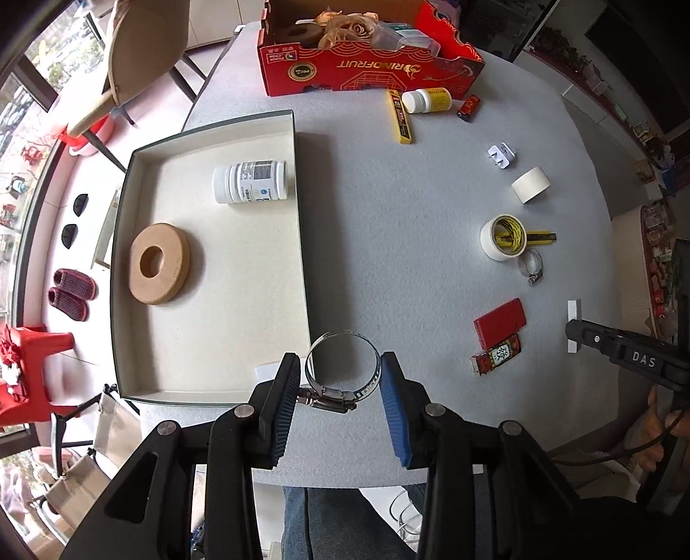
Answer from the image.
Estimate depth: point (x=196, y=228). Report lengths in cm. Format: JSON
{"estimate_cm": 23.0}

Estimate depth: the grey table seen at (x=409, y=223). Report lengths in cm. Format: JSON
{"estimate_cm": 25.0}

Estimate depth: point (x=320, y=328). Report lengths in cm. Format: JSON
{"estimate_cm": 23.1}

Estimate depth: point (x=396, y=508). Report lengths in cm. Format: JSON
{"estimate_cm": 69.0}

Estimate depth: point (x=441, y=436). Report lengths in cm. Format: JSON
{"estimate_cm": 6.4}

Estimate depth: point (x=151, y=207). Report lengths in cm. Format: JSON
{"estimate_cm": 22.9}

